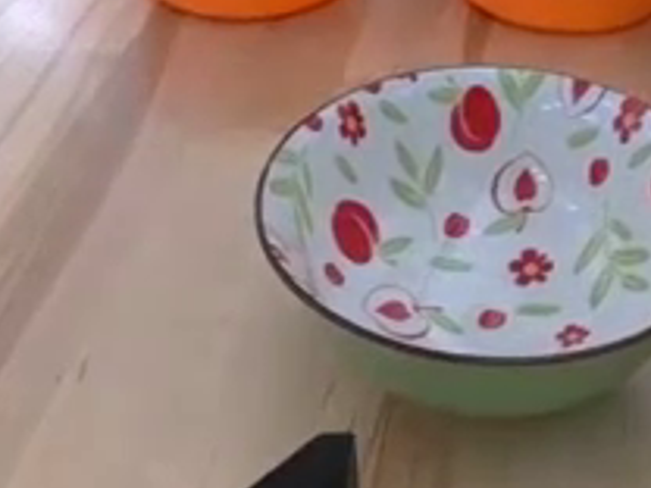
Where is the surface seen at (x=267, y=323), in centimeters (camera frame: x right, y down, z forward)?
(-1.6, 2.4, 30.2)

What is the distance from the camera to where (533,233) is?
30.2 centimetres

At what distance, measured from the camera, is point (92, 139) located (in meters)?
0.38

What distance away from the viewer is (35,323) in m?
0.31

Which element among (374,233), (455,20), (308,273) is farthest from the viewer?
(455,20)

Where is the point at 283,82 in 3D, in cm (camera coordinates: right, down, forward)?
(-1.5, -6.2, 40.4)

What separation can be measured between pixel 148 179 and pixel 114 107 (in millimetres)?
50

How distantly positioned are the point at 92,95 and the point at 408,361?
22.5cm

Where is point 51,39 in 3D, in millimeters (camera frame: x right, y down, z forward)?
(-112, -84, 441)

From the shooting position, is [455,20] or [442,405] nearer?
[442,405]

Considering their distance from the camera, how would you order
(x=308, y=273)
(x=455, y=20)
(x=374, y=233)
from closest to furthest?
(x=308, y=273) < (x=374, y=233) < (x=455, y=20)

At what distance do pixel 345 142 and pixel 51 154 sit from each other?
134 millimetres

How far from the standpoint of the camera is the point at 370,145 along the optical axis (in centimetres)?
29.5

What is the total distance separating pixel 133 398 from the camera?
28.2 centimetres

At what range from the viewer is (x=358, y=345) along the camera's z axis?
9.09 inches

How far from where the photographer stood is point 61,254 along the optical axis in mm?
332

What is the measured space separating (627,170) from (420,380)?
3.87 inches

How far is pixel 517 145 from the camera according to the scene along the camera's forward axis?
30.2cm

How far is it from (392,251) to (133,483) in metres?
0.10

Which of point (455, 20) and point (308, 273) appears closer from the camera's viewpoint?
point (308, 273)

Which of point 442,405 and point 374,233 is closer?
point 442,405

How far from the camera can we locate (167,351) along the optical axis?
0.969ft

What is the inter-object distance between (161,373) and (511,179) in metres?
0.12
